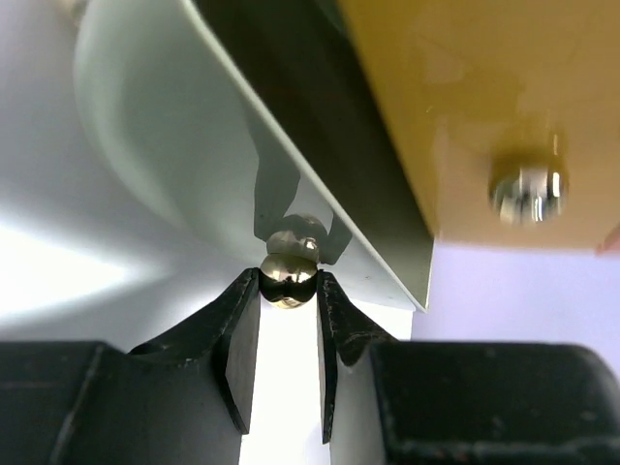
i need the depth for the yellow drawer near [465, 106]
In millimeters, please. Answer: 109 mm
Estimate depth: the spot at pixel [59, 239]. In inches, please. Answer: 4.9 in
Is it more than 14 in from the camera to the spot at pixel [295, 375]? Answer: no
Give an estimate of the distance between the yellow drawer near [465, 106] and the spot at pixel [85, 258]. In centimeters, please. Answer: 13.4 cm
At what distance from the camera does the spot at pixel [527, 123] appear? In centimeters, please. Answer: 11.1 cm
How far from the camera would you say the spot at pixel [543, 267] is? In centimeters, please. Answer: 64.5 cm
